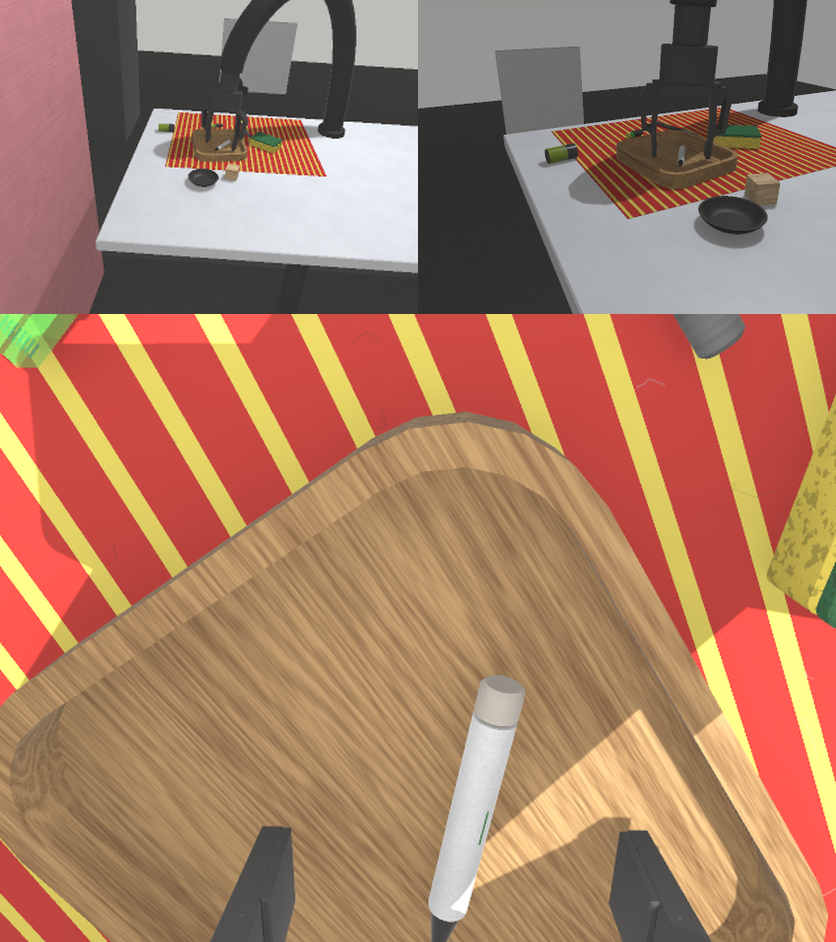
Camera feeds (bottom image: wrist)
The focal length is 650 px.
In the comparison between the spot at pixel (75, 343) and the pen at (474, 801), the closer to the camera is the spot at pixel (75, 343).
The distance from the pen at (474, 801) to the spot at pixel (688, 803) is 0.06 m.
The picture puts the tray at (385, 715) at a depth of 0.16 m.
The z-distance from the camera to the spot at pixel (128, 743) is 0.16 m.
